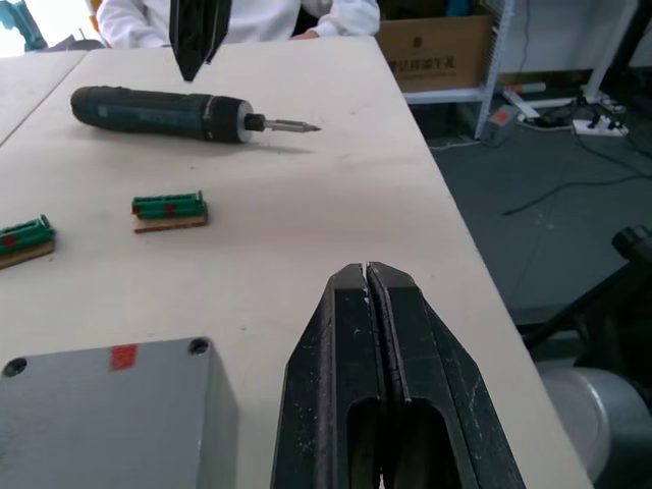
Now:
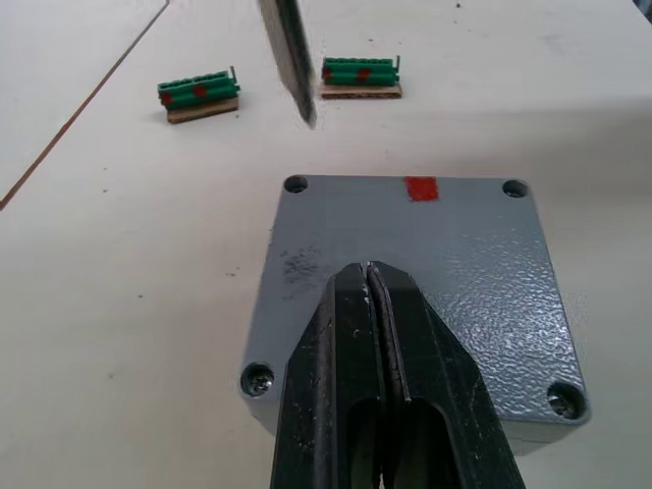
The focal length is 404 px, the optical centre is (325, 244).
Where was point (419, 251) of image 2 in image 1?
[98, 427]
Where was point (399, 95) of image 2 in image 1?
[205, 223]
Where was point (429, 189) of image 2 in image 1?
[128, 358]
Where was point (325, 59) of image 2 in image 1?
[134, 199]
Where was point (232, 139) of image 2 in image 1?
[41, 284]
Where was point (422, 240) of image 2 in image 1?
[104, 415]
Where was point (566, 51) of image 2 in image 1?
[358, 166]
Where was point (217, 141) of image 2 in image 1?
[25, 288]
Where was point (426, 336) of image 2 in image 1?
on the gripper
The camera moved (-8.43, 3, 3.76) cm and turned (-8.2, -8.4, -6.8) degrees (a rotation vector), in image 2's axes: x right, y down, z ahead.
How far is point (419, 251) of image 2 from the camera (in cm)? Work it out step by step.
In image 1: (98, 427)
Lens distortion: small
Corrected for the turn = (98, 427) rotated by (8.2, 8.4, 6.8) degrees = (164, 330)
Disparity in x = 164 - 419 = -255 px
Pixels from centre = 164 - 325 = -161 px
Depth = (focal length * move right - pixels from centre * move ahead) / disparity = (404 * (-8.43) - (-161) * 3.76) / (-255) = (-3405.72 - (-605.36)) / (-255) = -2800.36 / (-255) = 11.0 cm
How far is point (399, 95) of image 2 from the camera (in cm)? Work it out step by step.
In image 1: (205, 223)
Lens distortion: small
Corrected for the turn = (205, 223) rotated by (8.2, 8.4, 6.8) degrees = (272, 155)
Disparity in x = 272 - 399 = -127 px
Pixels from centre = 272 - 325 = -53 px
Depth = (focal length * move right - pixels from centre * move ahead) / disparity = (404 * (-8.43) - (-53) * 3.76) / (-127) = (-3405.72 - (-199.28)) / (-127) = -3206.44 / (-127) = 25.2 cm
